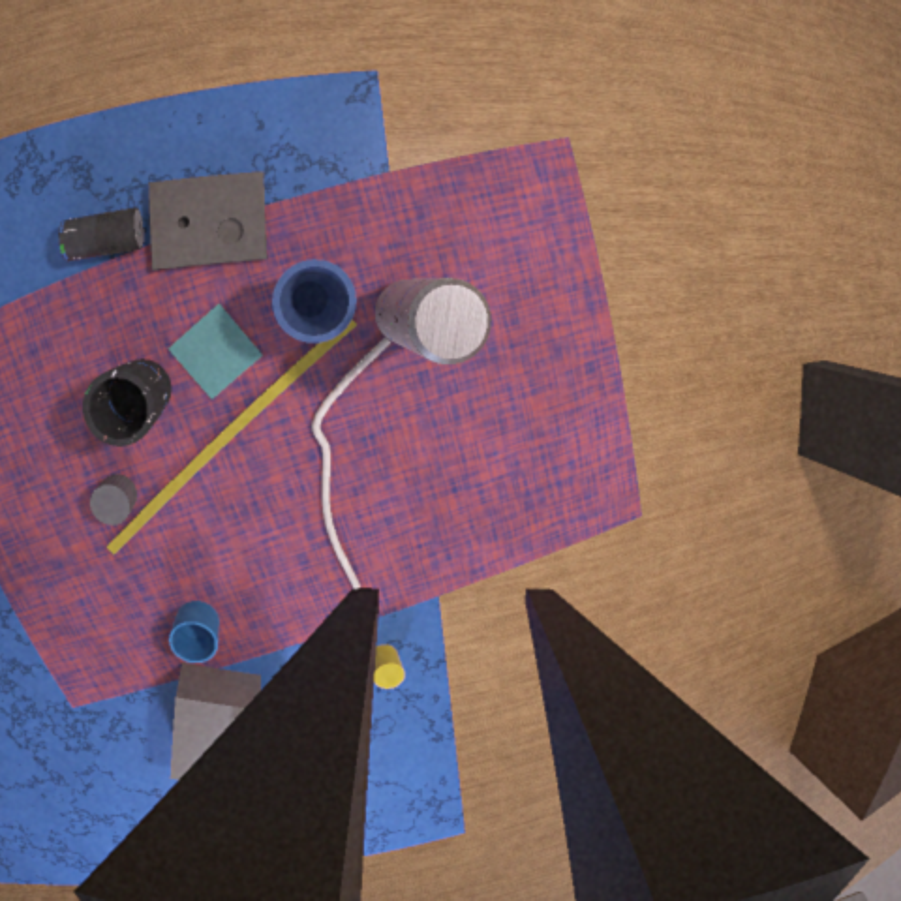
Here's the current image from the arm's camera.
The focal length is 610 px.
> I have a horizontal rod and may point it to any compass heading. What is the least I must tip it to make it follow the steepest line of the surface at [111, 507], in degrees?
0°
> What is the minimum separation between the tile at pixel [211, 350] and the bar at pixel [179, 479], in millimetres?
23 mm
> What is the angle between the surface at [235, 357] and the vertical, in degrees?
90°
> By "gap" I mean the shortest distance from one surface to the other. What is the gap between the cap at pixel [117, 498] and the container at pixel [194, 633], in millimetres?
98 mm
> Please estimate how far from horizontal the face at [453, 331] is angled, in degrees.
0°
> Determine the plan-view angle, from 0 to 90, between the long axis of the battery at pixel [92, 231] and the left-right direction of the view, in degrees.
2°
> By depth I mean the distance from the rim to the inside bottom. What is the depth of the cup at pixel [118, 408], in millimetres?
75 mm
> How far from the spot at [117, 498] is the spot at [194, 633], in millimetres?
151 mm
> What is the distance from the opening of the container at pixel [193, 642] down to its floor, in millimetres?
35 mm
